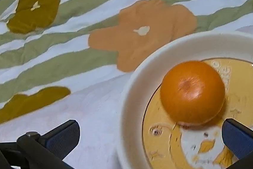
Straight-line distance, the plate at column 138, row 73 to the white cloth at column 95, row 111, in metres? 0.069 m.
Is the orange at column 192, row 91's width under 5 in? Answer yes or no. Yes.
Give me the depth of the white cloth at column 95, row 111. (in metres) 0.239 m.
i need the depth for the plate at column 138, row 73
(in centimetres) 21.9 cm.
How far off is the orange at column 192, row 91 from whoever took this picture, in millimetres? 181 mm.
